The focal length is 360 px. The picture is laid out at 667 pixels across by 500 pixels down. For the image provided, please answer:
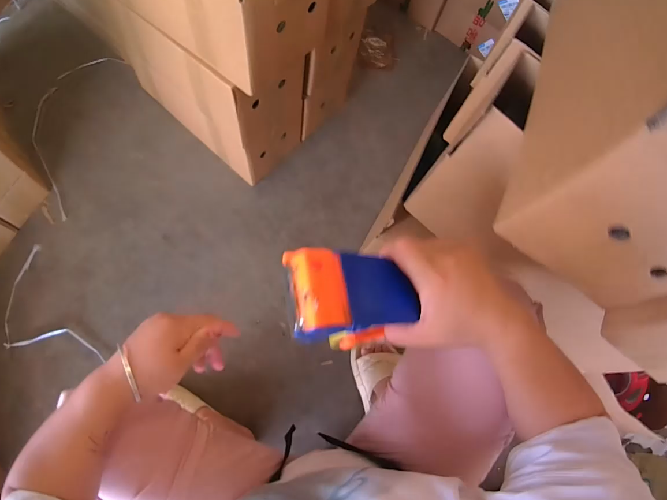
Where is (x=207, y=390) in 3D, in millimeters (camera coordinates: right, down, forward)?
(-265, 310, 692)

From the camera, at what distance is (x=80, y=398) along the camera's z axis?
0.239 m

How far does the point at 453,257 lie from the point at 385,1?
1096 mm

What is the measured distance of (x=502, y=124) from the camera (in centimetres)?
33.8

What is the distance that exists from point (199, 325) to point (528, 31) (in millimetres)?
676

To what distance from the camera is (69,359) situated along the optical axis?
2.148 feet

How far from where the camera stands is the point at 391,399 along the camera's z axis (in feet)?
1.346

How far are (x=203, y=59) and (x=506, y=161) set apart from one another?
0.453m

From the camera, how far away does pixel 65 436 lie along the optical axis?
224 millimetres

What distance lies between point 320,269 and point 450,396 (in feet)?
0.700

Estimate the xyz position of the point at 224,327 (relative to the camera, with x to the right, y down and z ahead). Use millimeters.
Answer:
(-106, 79, 336)

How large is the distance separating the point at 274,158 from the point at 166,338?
1.946ft

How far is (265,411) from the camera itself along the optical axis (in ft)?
2.259

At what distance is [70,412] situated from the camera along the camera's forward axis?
23.2cm

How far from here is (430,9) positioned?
0.954m

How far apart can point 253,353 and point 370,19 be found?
1045 mm

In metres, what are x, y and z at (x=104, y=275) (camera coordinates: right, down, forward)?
(-0.530, 0.073, 0.702)

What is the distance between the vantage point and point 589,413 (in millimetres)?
258
